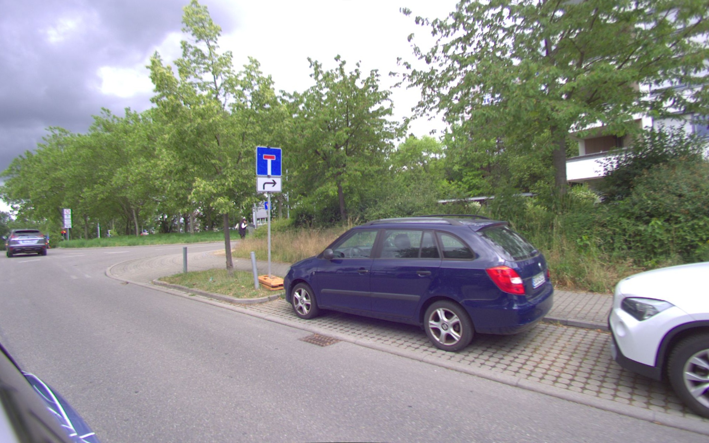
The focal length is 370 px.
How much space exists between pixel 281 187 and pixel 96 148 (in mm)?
38433

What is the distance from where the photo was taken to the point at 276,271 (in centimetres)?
1108

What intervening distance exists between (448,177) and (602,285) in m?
57.6

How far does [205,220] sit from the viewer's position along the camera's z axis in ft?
246

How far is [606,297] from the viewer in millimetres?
6107

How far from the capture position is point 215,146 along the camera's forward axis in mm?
10530

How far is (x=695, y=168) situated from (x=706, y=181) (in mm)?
607

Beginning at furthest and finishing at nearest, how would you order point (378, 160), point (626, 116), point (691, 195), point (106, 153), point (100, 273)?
point (106, 153)
point (100, 273)
point (378, 160)
point (691, 195)
point (626, 116)

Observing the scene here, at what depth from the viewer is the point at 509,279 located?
12.8 ft

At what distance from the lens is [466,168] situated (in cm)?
5811

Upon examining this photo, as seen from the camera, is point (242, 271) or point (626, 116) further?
point (242, 271)

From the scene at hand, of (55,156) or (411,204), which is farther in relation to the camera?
(55,156)

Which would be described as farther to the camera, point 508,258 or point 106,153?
point 106,153

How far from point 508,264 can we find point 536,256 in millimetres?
602

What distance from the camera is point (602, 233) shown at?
7206mm

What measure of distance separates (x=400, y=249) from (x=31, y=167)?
54.4m

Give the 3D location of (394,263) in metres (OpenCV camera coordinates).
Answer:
(0.58, 0.52, 4.64)

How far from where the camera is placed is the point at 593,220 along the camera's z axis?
7.41 meters

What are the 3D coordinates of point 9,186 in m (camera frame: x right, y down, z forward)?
(-44.74, -4.38, 48.50)

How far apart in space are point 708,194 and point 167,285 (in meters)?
11.5

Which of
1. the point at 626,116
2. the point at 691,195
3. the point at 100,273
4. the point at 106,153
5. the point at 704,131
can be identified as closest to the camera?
the point at 626,116

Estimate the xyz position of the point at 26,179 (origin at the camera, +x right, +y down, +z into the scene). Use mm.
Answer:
(-36887, -4548, 42155)

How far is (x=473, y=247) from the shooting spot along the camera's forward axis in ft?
13.6
